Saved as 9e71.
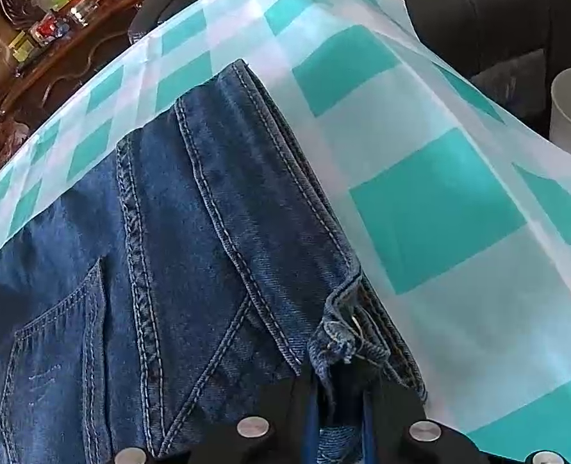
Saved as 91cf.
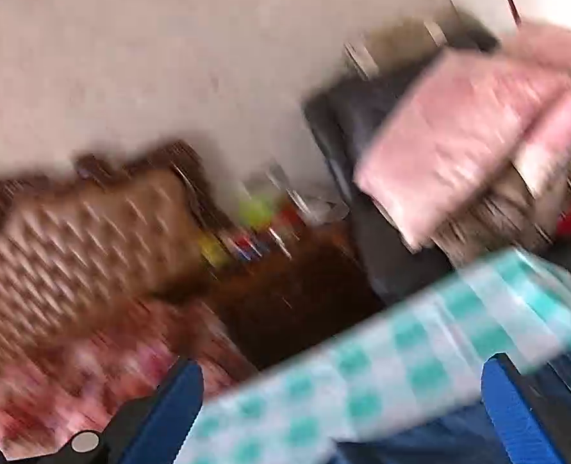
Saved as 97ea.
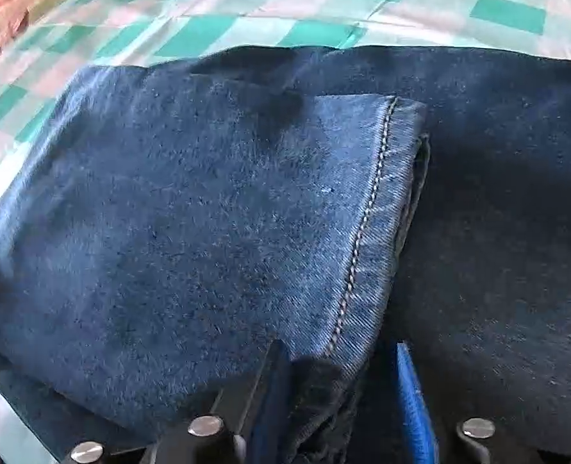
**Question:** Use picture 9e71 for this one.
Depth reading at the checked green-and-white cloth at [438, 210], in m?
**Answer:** approx. 0.144 m

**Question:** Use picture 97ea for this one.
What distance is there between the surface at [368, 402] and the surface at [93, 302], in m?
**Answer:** approx. 0.119 m

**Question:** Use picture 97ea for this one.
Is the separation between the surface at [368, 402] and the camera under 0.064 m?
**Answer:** no

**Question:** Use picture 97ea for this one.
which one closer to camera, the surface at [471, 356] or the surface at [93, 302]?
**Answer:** the surface at [471, 356]

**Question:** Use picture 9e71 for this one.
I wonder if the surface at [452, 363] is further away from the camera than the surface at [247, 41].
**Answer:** no

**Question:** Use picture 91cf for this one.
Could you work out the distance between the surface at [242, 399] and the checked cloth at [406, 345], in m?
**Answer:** approx. 0.353 m

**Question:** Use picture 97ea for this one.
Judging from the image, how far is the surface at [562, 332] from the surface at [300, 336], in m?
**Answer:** approx. 0.087 m

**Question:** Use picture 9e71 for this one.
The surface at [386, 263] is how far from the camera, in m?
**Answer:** approx. 0.147 m

